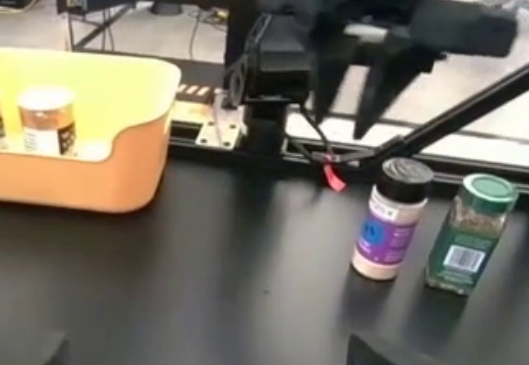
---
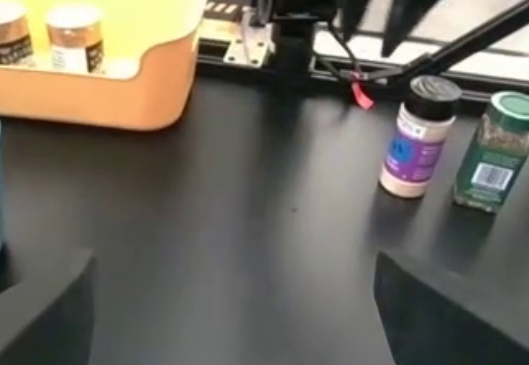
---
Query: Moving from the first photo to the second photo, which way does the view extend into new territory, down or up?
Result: Down.
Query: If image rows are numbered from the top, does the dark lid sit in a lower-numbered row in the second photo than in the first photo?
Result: Yes.
